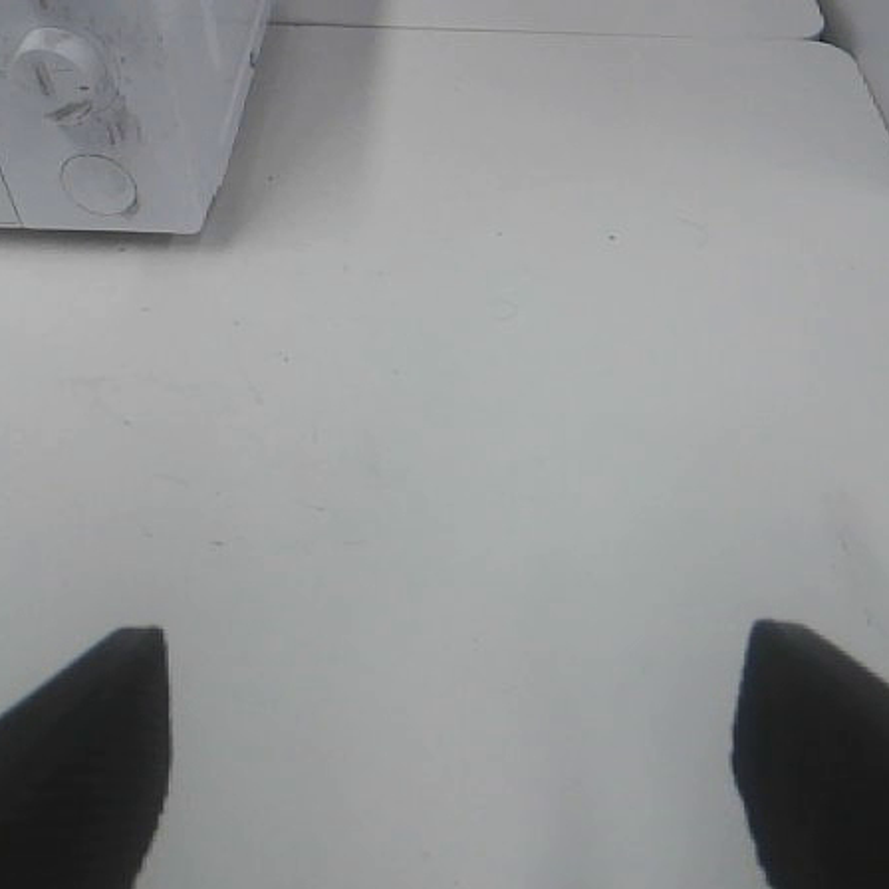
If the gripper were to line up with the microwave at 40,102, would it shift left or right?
left

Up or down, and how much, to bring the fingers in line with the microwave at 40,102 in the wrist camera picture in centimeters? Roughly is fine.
5 cm up

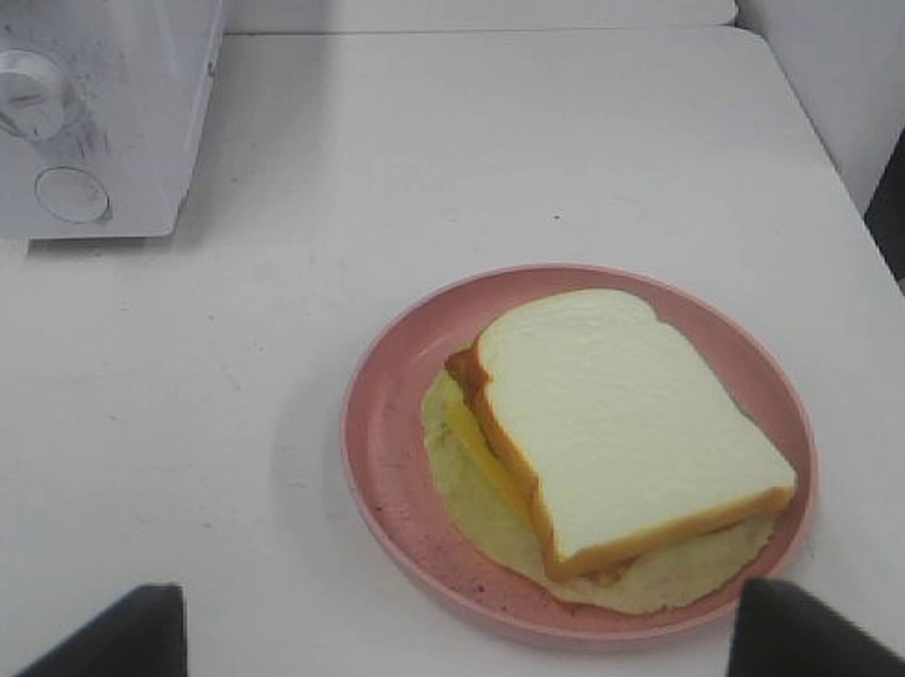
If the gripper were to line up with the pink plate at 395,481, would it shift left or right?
left

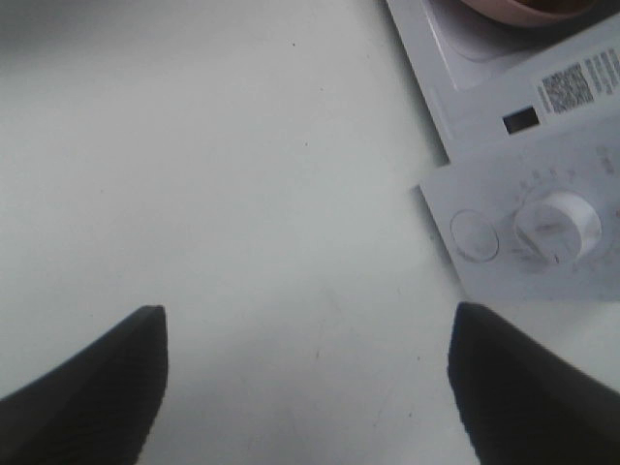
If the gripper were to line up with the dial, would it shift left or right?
right

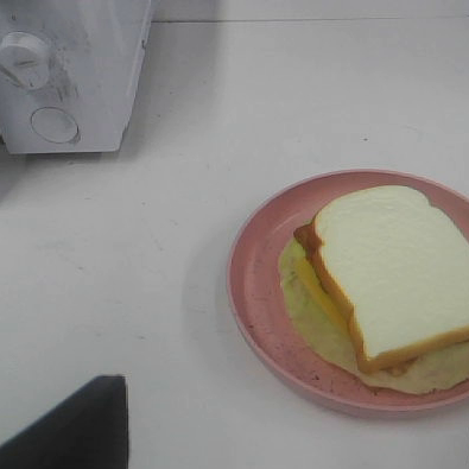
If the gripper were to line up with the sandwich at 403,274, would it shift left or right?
right

